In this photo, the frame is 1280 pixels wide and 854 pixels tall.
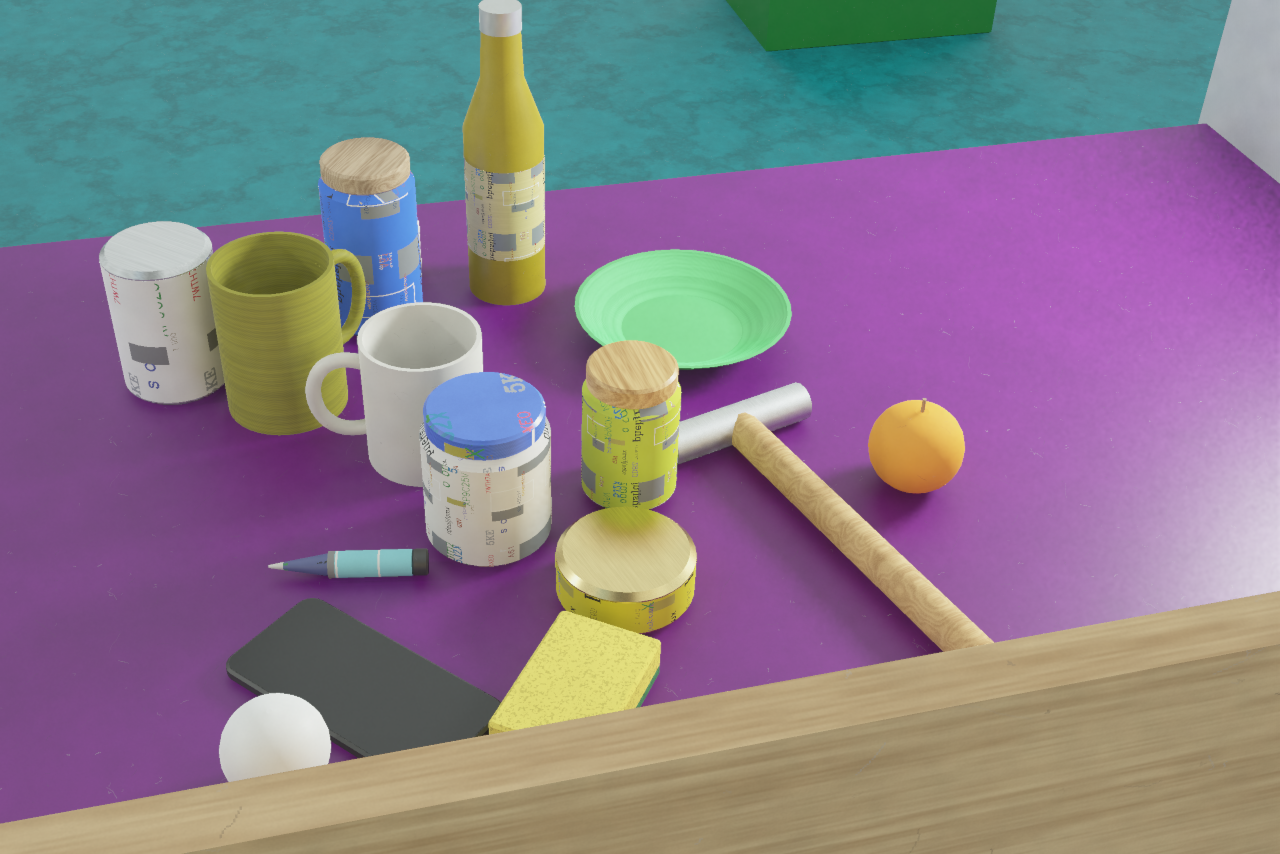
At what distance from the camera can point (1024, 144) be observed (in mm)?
1442

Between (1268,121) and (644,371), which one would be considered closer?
(644,371)

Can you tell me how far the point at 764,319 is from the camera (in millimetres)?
1169

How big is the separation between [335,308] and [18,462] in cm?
23.4

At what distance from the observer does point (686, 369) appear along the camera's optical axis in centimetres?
113.5

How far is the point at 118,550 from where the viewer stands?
0.962 m

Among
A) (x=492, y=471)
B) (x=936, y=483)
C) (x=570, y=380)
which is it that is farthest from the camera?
(x=570, y=380)

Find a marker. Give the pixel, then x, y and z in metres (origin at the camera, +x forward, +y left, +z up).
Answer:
(362, 563), at (0.939, 0.169, -0.083)

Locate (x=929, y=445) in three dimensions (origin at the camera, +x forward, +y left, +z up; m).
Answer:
(0.992, -0.187, -0.012)

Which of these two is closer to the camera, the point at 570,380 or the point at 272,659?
the point at 272,659

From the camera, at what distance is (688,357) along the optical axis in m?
1.141

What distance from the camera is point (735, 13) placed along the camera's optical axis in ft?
13.323

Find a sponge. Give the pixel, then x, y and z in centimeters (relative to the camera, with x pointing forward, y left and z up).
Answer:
[579,675], at (85.3, 3.4, -13.8)

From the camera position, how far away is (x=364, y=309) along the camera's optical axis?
113.3cm

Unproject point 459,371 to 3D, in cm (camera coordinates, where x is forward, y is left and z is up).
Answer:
(97.7, 11.5, 3.5)

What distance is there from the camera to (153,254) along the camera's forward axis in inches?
40.68

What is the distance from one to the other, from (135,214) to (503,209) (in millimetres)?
2216

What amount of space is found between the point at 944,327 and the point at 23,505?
2.219 ft

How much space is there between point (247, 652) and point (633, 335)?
1.334 feet
